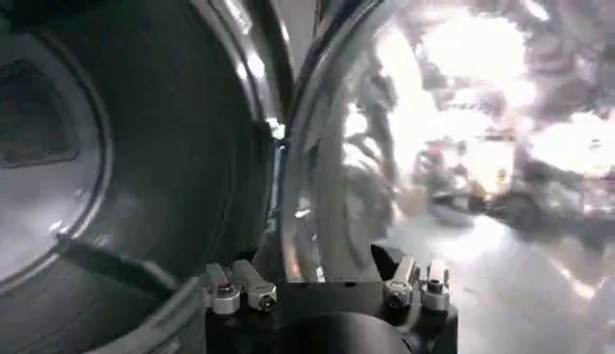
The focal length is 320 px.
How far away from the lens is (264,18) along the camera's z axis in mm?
419
